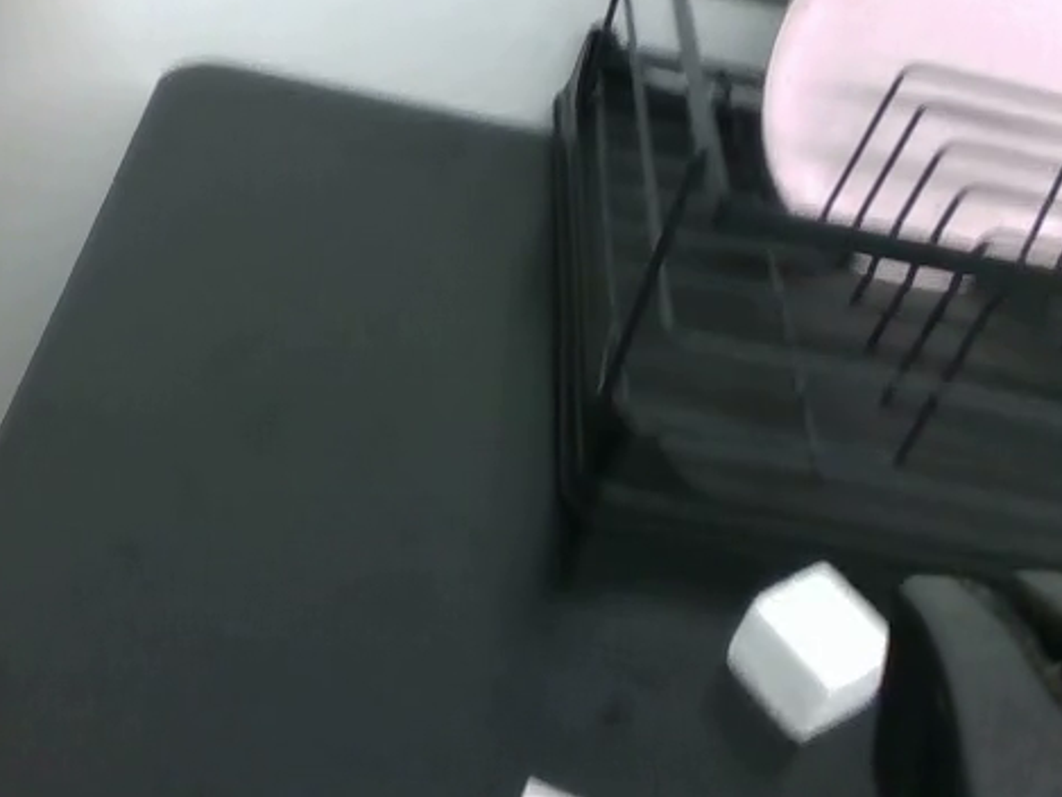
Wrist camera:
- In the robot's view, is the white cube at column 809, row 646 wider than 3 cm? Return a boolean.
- True
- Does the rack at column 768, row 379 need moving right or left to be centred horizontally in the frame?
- Left.
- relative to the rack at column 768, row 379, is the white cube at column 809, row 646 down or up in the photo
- Down.
